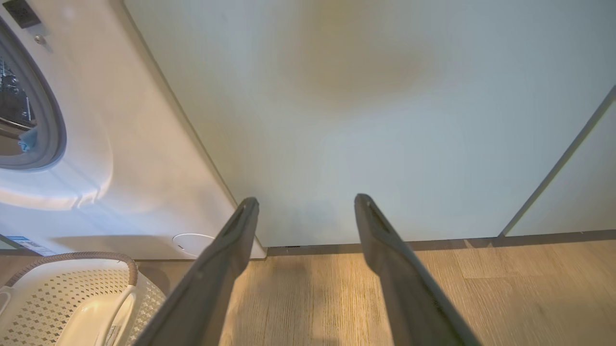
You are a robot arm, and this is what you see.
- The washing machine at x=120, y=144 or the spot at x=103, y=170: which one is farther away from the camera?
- The spot at x=103, y=170 lies farther out.
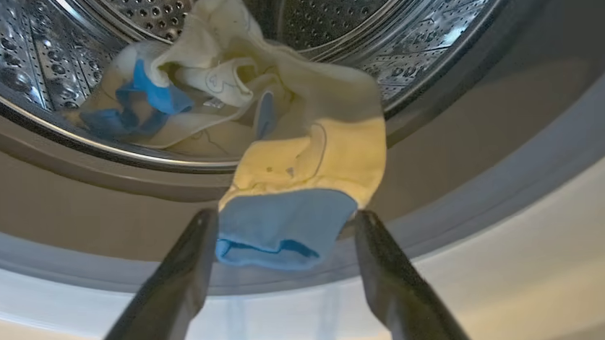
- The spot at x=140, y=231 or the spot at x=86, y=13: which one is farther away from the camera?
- The spot at x=86, y=13 lies farther out.
